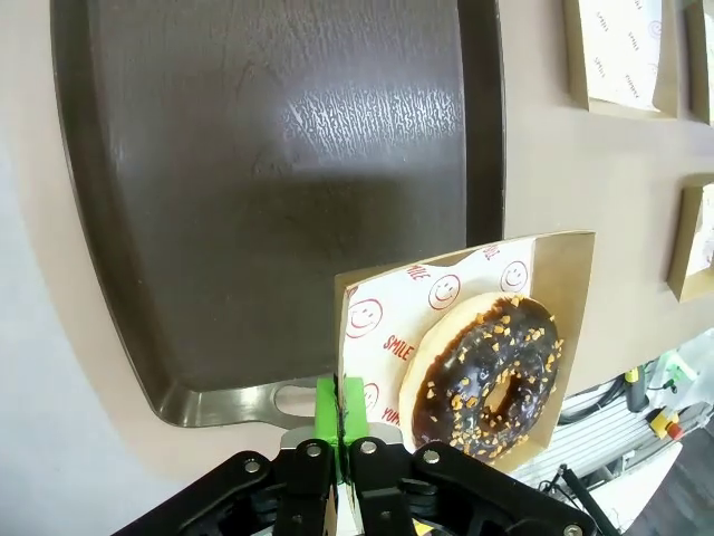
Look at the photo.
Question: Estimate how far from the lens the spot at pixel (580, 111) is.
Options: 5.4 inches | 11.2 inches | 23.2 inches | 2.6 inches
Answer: 11.2 inches

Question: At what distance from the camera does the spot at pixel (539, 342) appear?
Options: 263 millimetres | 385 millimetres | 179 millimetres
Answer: 179 millimetres

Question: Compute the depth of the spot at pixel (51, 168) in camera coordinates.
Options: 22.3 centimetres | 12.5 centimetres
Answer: 22.3 centimetres

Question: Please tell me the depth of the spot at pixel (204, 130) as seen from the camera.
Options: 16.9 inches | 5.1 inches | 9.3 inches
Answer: 9.3 inches

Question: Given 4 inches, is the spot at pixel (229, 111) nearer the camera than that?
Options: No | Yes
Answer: No

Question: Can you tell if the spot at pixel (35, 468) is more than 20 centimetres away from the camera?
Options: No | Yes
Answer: Yes

